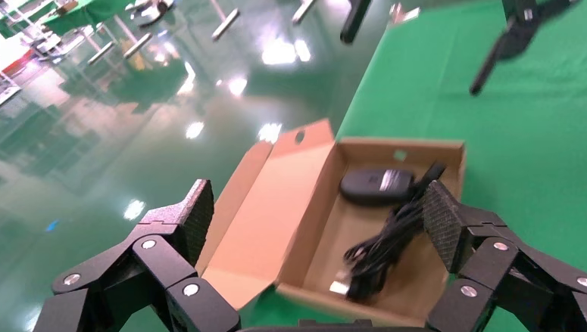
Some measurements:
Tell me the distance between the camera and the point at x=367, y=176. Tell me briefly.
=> Roughly 47.5 cm from the viewpoint.
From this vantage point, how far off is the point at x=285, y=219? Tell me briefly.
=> 46.9 cm.
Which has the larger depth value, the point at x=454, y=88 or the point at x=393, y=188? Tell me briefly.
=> I think the point at x=454, y=88.
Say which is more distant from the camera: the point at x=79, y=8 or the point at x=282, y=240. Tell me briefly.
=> The point at x=79, y=8 is the more distant one.
